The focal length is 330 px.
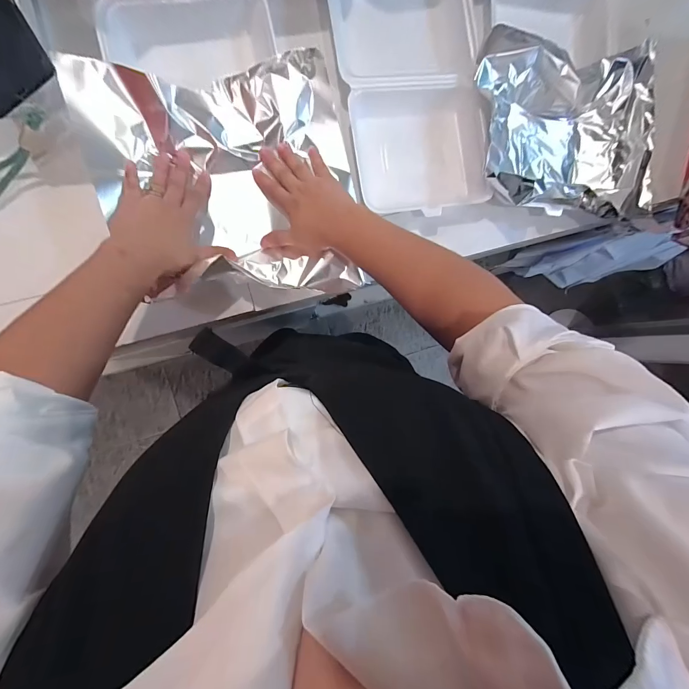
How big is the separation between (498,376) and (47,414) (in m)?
0.31

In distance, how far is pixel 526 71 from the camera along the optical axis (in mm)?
437

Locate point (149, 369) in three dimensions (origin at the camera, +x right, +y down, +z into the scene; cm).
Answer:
(-67.0, 8.4, 114.5)

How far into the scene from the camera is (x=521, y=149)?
0.48 meters

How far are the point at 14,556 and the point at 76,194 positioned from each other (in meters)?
0.42

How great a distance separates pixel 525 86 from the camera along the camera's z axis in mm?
449

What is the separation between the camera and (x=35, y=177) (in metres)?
0.39

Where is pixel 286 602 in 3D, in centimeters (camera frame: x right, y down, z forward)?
(-2.2, 9.7, 12.6)

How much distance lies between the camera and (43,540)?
17.9 cm

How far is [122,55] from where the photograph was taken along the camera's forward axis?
39.0 centimetres

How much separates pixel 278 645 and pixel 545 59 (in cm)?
63.2

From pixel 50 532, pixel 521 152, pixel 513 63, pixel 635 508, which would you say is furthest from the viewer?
pixel 521 152

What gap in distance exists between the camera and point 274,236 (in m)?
0.41

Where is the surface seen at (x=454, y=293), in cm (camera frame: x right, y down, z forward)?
(9.4, -4.4, 28.5)

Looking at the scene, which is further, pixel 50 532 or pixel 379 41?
pixel 379 41

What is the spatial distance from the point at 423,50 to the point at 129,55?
0.37 metres

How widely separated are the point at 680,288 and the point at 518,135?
121.8 cm

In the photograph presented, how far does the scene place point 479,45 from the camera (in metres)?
0.44

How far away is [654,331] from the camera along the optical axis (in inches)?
41.17

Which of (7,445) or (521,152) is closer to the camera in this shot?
(7,445)

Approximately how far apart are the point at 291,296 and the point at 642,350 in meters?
1.25

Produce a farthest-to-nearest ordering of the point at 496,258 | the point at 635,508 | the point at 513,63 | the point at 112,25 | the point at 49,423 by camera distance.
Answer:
1. the point at 496,258
2. the point at 513,63
3. the point at 112,25
4. the point at 49,423
5. the point at 635,508
